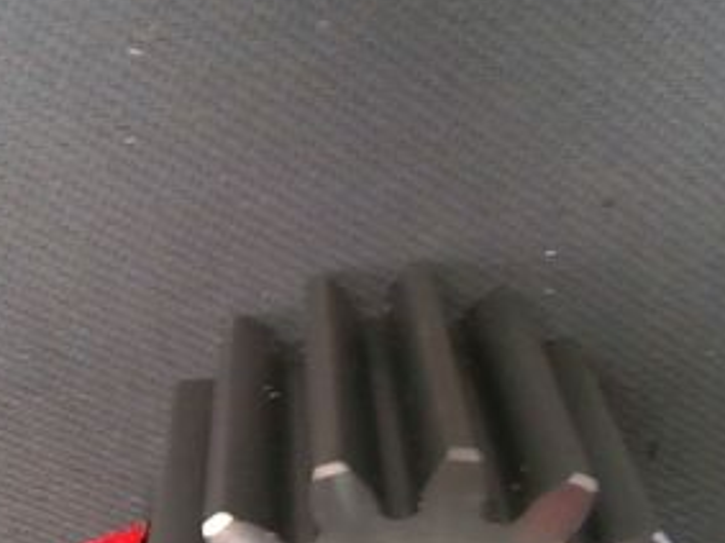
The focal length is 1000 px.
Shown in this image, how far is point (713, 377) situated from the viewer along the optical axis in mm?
92

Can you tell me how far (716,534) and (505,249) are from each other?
43 millimetres

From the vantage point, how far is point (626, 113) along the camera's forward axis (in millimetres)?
78

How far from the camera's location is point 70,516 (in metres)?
0.094

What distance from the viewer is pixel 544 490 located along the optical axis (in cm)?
6.7

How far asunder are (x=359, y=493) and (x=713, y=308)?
0.040m

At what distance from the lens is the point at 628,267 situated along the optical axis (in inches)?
3.34

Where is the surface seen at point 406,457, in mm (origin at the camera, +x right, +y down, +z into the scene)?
(3, 13, 71)

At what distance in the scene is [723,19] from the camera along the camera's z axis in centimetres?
7.5

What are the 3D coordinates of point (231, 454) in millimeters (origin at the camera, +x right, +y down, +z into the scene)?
(-9, 13, 72)

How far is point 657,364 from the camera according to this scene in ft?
0.296

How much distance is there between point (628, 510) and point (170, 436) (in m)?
0.037

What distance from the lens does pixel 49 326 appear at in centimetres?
8.3

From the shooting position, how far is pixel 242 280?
3.25 inches

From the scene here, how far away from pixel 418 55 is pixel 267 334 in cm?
2.6

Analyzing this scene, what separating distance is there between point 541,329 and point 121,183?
3.8 centimetres

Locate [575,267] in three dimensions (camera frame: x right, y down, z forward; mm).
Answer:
(18, 0, 84)

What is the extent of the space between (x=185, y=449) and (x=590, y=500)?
0.106 feet
